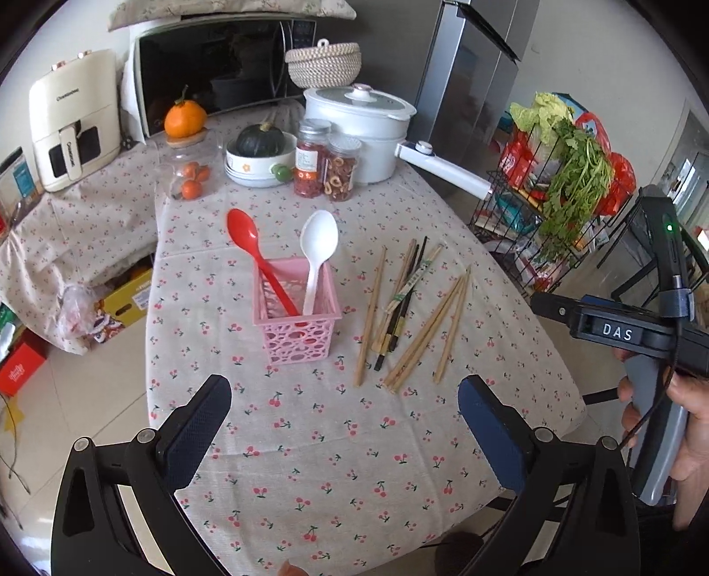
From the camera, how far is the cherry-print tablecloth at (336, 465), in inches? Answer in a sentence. Relative to the camera, the cherry-print tablecloth at (336, 465) sits at a depth of 9.6 in.
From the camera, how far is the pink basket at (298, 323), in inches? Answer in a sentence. Relative to the camera, the pink basket at (298, 323) sits at a depth of 9.4 in.
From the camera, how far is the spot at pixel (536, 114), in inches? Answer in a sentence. Relative to the camera, the spot at pixel (536, 114) sits at a depth of 12.9 in.
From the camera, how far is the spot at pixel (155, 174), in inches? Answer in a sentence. Relative to the camera, the spot at pixel (155, 174) sits at a depth of 18.9 in.
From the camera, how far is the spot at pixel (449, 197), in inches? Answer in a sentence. Relative to the camera, the spot at pixel (449, 197) sits at a depth of 46.8 in.
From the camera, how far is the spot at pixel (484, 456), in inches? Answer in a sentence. Relative to the camera, the spot at pixel (484, 456) sits at a depth of 10.0 in.
